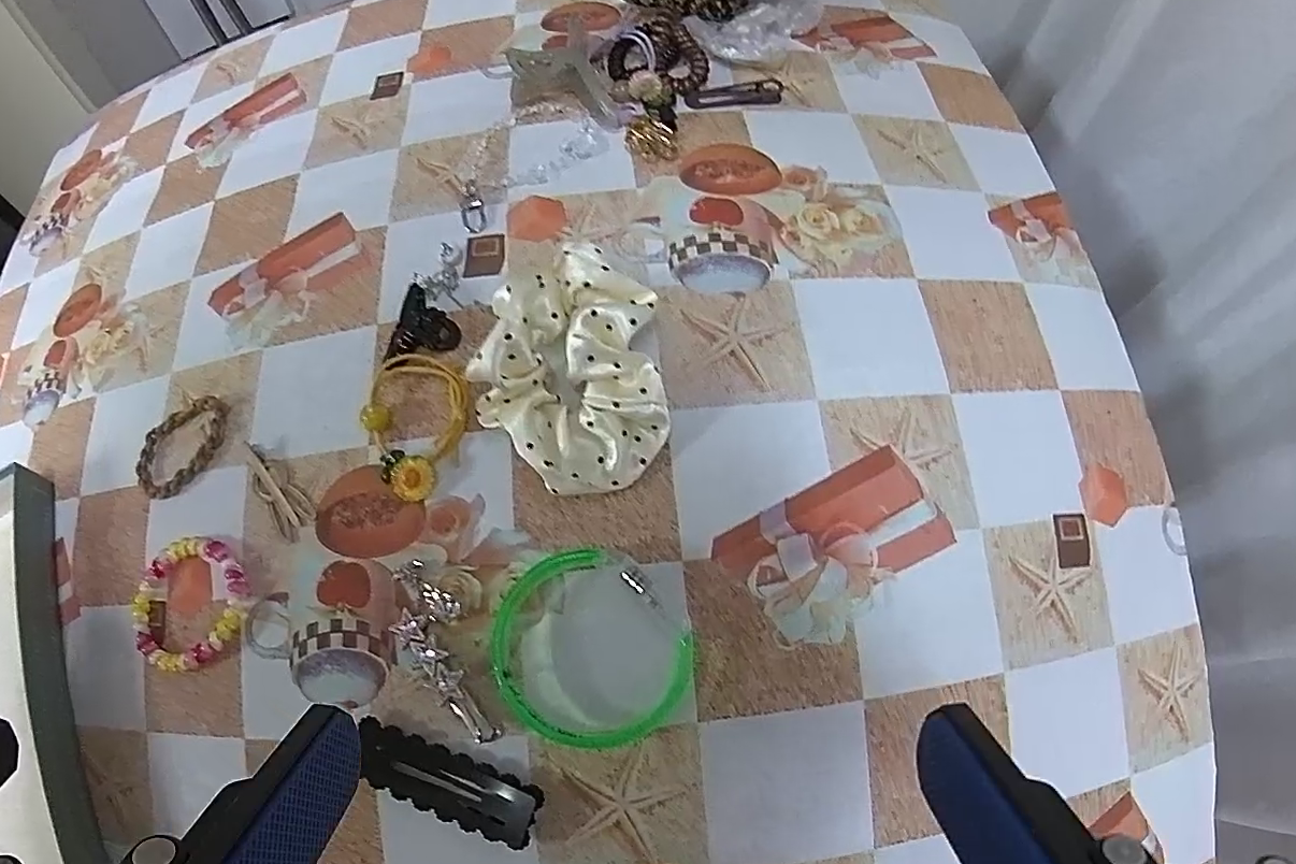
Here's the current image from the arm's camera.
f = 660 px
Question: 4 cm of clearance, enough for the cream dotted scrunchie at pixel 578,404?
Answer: No

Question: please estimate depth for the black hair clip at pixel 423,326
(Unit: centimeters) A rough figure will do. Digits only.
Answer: 28

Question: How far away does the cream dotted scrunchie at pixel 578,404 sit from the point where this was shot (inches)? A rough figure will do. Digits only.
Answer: 10

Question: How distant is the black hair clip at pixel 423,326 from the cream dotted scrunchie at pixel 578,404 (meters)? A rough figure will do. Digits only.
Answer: 0.08

